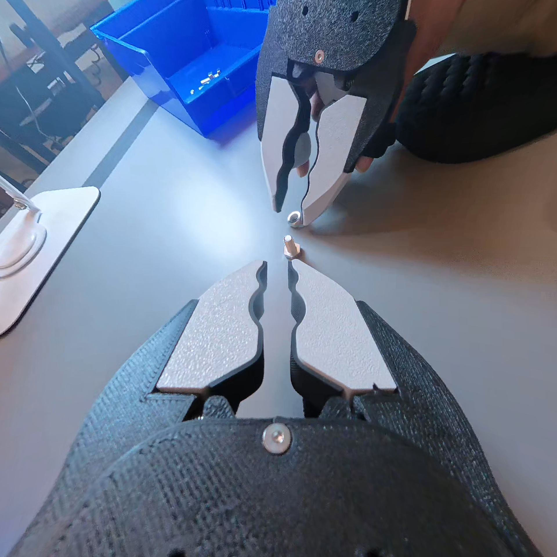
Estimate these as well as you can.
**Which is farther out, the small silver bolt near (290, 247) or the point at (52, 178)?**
point at (52, 178)

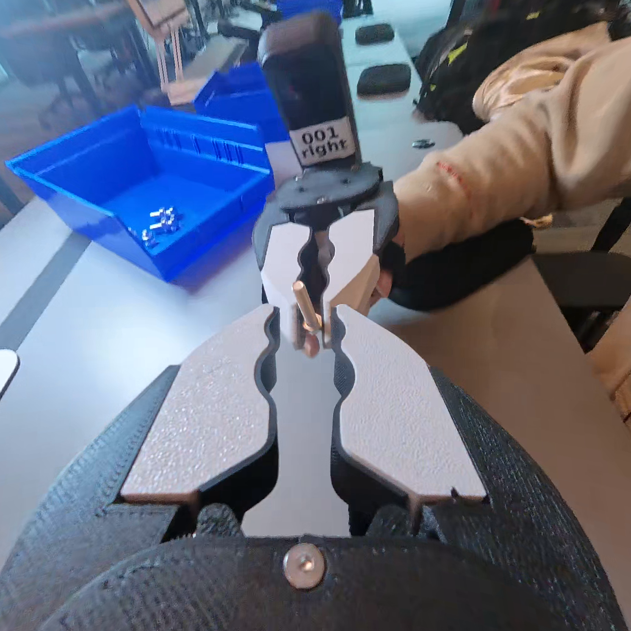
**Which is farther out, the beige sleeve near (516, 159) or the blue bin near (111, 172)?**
blue bin

